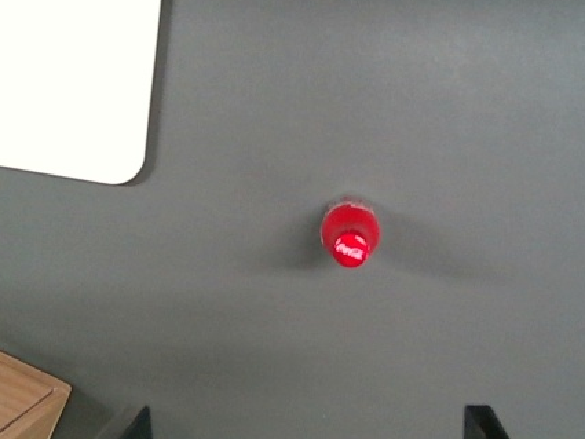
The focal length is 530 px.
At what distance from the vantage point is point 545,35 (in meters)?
0.53

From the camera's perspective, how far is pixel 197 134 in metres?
0.57

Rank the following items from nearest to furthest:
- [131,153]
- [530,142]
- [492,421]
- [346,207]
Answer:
[492,421], [346,207], [530,142], [131,153]

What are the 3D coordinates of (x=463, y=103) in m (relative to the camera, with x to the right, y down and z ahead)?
(0.178, -0.121, 0.544)

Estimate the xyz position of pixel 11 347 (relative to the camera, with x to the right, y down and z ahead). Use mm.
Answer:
(-319, 146, 623)

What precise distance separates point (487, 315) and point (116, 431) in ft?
1.70

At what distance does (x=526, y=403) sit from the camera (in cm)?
58.1

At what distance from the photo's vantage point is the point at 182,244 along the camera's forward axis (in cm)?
59.1

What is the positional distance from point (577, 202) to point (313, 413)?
376mm

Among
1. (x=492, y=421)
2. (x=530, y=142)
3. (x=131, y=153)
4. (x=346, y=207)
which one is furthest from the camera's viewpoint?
(x=131, y=153)

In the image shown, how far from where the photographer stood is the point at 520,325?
0.57 metres

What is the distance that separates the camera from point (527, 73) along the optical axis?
0.53 m

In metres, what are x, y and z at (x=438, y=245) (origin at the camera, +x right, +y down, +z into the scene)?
(0.159, 0.029, 0.566)

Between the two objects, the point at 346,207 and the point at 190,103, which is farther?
the point at 190,103

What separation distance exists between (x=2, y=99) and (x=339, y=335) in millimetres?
440

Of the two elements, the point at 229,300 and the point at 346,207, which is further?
the point at 229,300

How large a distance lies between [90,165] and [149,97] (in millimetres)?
98

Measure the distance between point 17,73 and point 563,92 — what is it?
0.57 m

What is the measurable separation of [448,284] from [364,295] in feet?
0.31

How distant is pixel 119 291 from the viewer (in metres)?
0.60

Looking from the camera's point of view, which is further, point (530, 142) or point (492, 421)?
point (530, 142)

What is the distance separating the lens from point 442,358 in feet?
1.91

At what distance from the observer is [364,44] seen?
0.55 m
